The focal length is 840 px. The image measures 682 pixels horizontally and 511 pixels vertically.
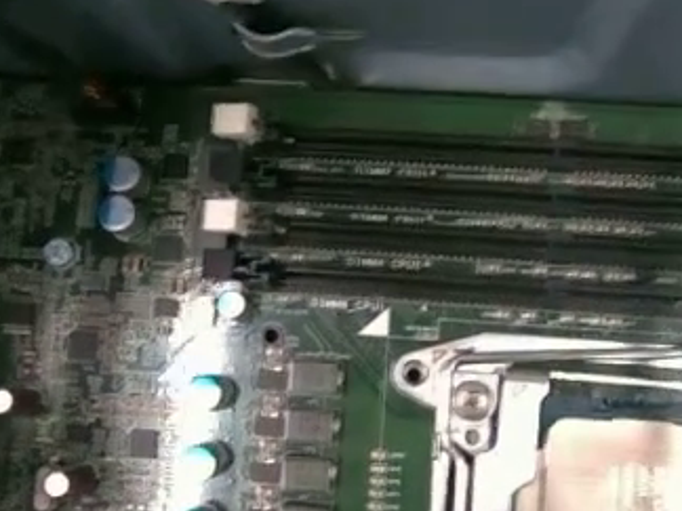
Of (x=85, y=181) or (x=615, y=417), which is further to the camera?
(x=85, y=181)

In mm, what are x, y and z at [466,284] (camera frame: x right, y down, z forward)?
(28, 7, 184)

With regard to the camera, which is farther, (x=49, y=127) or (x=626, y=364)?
(x=49, y=127)

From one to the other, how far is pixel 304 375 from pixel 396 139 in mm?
57

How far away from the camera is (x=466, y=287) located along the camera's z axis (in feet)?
0.604

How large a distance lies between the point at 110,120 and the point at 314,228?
0.183ft

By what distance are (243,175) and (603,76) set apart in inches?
3.17

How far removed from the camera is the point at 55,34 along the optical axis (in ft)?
0.540

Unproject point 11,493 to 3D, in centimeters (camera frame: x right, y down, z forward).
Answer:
(-7.5, 5.4, 18.6)

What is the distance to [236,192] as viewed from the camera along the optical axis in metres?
0.182

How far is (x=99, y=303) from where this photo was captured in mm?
192

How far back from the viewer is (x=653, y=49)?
16.6 centimetres

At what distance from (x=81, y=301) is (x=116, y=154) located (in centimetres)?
3.5

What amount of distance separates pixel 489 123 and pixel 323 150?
3.8 centimetres

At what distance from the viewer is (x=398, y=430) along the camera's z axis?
0.182m

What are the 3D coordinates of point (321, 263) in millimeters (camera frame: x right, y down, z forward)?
(-4, 2, 188)

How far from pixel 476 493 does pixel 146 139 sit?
0.110m

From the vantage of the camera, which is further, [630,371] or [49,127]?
[49,127]

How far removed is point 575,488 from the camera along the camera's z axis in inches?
6.70

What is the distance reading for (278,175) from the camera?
0.608 feet

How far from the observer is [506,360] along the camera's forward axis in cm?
18.0
